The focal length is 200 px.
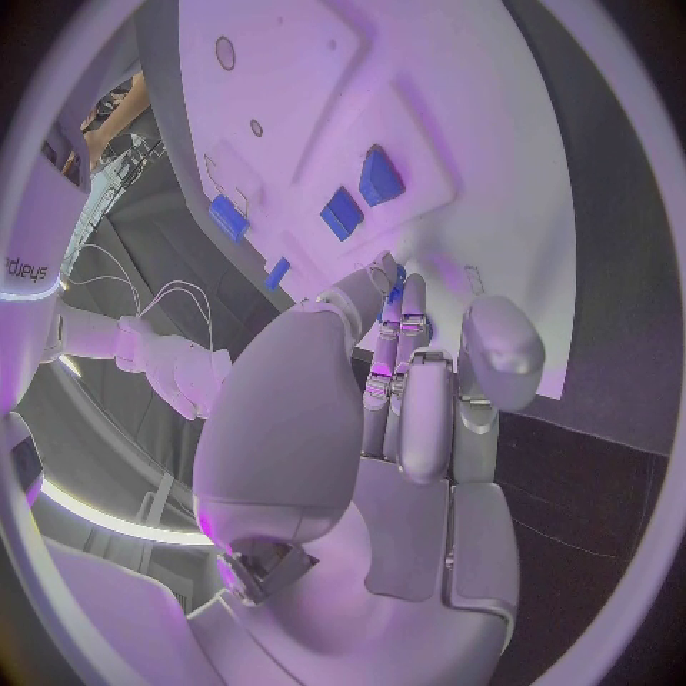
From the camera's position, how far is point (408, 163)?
74mm

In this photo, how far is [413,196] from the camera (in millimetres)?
85

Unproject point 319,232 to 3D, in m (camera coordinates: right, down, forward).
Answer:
(-0.024, -0.084, 0.168)

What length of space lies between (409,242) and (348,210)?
0.043 m

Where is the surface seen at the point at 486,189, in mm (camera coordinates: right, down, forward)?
(63, -56, 63)

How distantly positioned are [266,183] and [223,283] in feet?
4.302

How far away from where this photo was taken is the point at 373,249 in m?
0.144

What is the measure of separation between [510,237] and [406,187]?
2.26 inches

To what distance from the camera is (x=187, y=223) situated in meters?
1.023

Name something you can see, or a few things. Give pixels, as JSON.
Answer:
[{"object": "peg", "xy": [400, 275]}]

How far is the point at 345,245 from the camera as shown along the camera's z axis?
0.510 ft

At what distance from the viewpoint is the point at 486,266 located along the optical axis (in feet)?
0.301

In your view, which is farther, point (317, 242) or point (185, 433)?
point (185, 433)

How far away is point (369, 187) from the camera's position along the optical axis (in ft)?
0.257

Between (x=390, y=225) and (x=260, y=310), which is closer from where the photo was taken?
(x=390, y=225)

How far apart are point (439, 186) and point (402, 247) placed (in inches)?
2.06

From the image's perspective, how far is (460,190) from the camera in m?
0.072

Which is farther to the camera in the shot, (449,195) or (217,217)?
(217,217)
